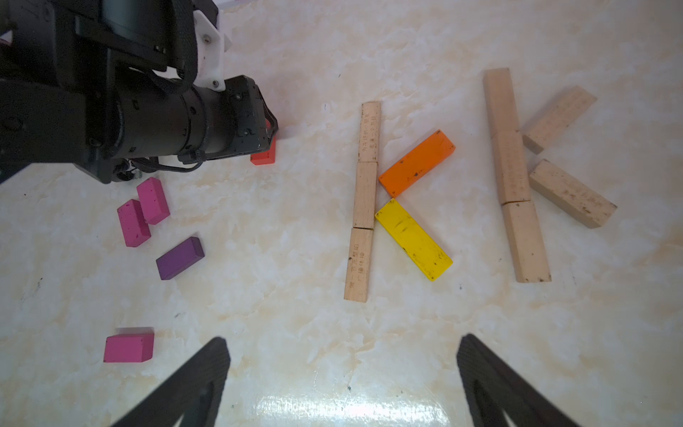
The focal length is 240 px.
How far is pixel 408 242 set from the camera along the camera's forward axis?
0.26 m

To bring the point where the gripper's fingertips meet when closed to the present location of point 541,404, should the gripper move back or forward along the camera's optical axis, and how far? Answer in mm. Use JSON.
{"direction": "back", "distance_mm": 33}

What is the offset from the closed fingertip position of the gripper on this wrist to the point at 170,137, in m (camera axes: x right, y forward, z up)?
(-0.126, 0.083, 0.104)

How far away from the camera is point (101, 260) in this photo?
0.36 metres

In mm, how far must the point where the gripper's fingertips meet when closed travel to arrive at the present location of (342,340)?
194

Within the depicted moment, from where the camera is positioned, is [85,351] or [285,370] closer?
[285,370]

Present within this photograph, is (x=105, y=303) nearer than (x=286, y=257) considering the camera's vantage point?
No

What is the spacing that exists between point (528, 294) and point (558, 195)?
0.322ft

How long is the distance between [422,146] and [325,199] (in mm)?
131

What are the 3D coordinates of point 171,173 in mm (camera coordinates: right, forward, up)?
(-257, 367, 58)

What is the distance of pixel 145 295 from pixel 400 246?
353 mm

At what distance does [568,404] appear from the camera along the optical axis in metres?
0.22

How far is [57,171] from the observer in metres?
0.42

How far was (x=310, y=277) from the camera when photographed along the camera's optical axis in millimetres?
292

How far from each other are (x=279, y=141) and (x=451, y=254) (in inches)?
10.28

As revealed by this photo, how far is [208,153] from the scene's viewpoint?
253mm

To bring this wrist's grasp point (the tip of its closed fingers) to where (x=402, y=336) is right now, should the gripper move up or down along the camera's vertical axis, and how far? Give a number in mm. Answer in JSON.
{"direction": "down", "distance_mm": 72}

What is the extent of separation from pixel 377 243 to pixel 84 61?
264 millimetres

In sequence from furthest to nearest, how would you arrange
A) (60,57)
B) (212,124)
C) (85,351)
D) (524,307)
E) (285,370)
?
(85,351), (285,370), (524,307), (212,124), (60,57)

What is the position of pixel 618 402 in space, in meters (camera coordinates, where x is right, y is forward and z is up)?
(0.250, 0.213, -0.157)

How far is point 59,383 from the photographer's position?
0.33m

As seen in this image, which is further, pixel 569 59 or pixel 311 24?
pixel 311 24

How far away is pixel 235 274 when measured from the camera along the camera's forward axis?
1.024 feet

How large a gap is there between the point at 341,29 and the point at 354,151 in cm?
18.7

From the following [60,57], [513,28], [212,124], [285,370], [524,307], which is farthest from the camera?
[513,28]

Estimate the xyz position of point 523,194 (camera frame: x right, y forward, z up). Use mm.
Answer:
(192, 249, 19)

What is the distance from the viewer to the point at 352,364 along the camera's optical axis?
26.3 cm
